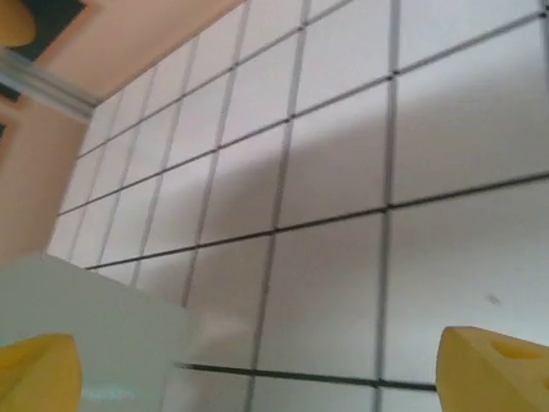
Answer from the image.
> How far off is point <205, 14> from whoever took this picture?
A) 1229 millimetres
B) 641 millimetres
B
> Depth estimate for point <265, 404>, please.
A) 329 millimetres
B) 642 millimetres
A
> Measure the straight-line distance from point <205, 14> to point <265, 404>.
A) 729 millimetres
B) 226 millimetres
C) 493 millimetres
D) 334 millimetres
C
> Nearer to camera: point <450, 122>, or point <349, 27>?
A) point <349, 27>
B) point <450, 122>
B
